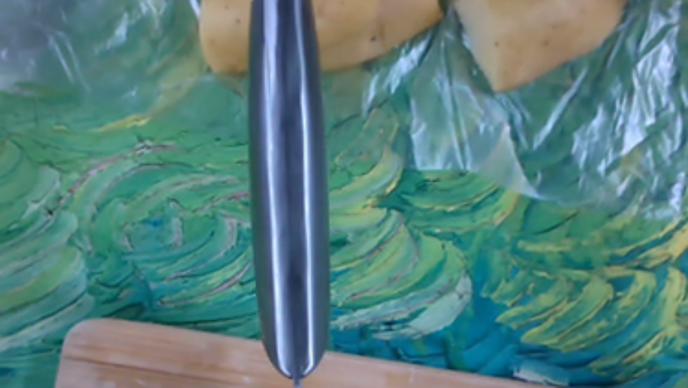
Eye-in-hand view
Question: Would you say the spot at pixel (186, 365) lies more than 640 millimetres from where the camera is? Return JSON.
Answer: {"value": false}

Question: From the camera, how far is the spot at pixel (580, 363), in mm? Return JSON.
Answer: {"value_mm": 349}

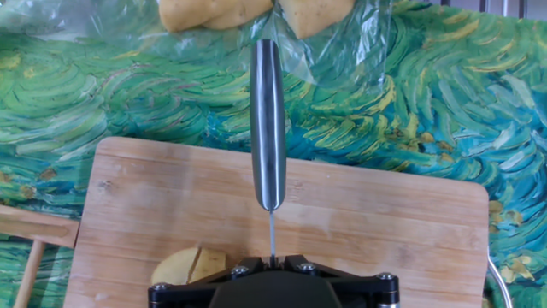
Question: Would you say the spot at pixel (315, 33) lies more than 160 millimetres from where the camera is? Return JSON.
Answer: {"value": true}

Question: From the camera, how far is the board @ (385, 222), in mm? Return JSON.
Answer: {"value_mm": 325}

